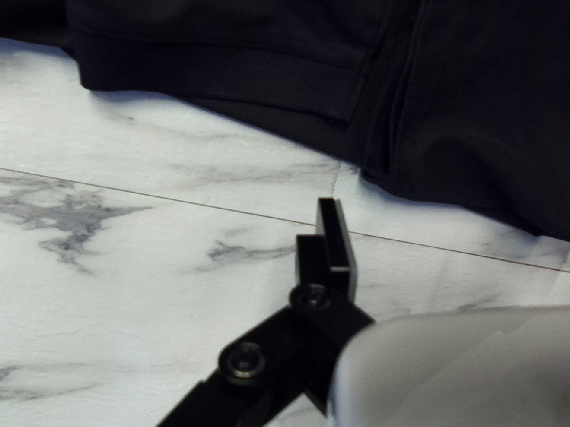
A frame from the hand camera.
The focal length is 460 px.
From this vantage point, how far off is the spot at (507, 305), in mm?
I'd estimate 369 mm.

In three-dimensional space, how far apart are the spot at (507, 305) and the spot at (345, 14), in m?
Somewhere around 0.264 m.

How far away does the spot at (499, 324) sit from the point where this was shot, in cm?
The depth is 7.9 cm.

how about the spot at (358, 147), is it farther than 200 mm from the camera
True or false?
True

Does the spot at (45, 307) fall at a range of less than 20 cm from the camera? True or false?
False

